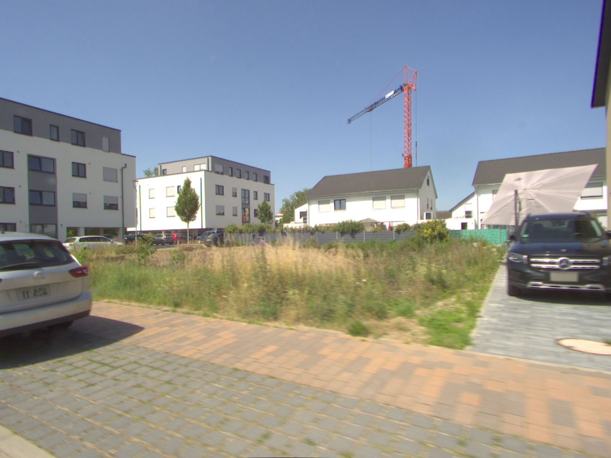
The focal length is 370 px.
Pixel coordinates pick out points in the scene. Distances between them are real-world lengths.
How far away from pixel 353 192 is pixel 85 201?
2899 cm

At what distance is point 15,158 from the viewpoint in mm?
29959

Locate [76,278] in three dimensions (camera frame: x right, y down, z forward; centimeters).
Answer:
(-304, 63, 479)

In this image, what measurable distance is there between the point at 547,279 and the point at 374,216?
3845 cm

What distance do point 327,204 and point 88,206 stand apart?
88.2ft

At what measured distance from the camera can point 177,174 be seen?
53.7 metres

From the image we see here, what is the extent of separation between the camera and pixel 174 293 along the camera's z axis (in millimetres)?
7269

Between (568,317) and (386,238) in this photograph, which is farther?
(386,238)

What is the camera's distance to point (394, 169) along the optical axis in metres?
50.2

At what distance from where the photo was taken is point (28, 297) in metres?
4.24

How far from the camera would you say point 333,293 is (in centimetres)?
662

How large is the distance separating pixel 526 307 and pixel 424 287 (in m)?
1.76

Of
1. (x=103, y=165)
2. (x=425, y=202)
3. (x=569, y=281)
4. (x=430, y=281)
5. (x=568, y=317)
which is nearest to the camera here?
(x=568, y=317)

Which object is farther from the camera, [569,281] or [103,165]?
[103,165]

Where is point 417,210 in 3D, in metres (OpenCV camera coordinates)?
(12.44, -2.03, 42.77)

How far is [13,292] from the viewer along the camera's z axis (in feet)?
13.6

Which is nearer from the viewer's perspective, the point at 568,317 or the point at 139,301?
the point at 568,317

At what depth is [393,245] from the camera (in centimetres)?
3013

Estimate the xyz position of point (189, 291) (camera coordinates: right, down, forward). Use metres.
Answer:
(-2.24, 1.15, 7.07)

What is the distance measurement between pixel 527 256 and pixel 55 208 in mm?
37065

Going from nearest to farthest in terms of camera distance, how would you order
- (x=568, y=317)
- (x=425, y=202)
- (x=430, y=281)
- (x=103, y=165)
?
(x=568, y=317), (x=430, y=281), (x=103, y=165), (x=425, y=202)

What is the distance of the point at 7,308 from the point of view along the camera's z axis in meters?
4.07

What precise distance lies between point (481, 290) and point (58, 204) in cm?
3623
